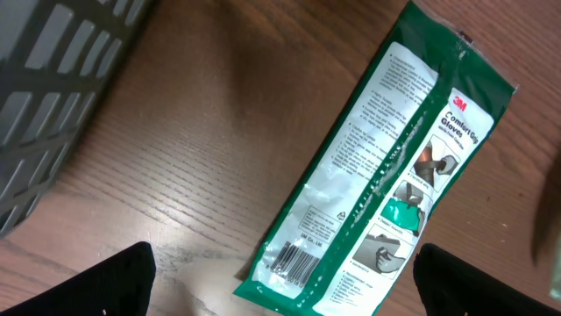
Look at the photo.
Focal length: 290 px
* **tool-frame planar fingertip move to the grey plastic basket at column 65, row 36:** 87 mm to the left and 66 mm up
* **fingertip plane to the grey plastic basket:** 52 mm
